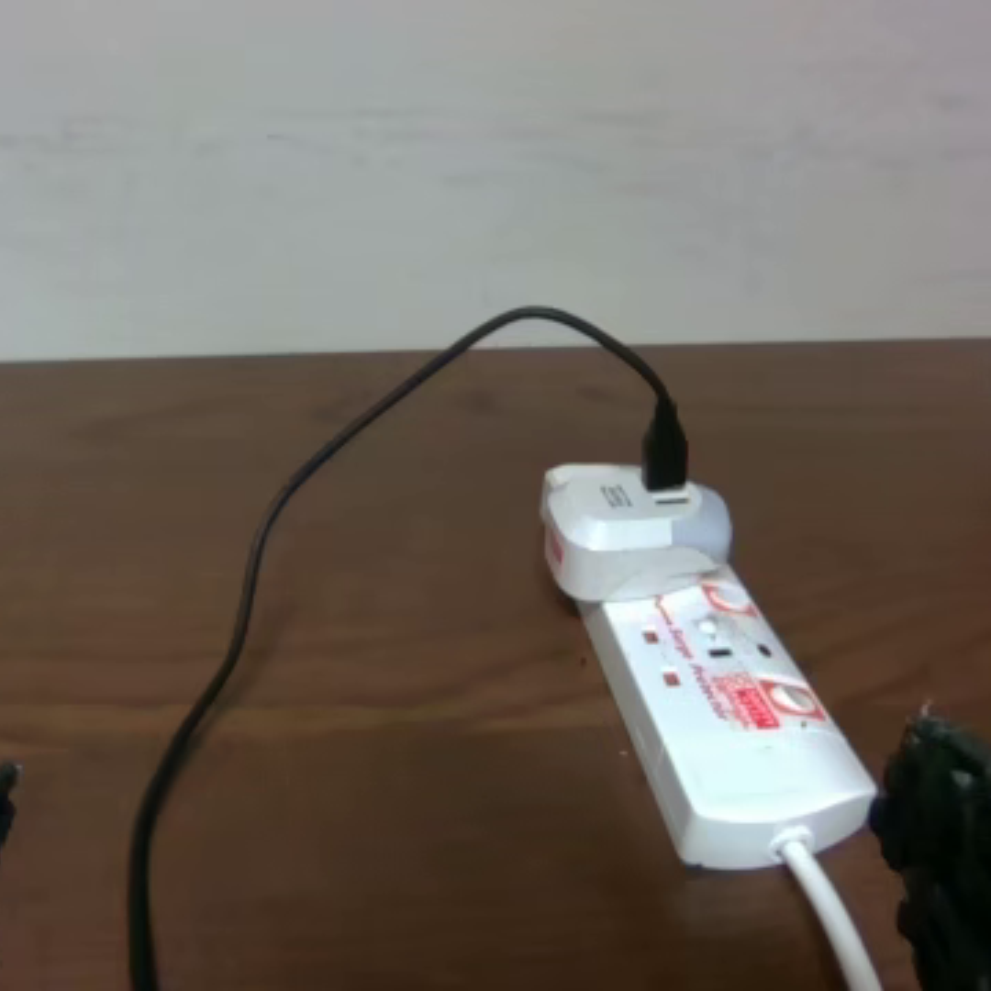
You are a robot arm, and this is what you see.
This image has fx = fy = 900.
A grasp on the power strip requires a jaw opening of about seven centimetres.
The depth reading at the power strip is twenty-seven centimetres.
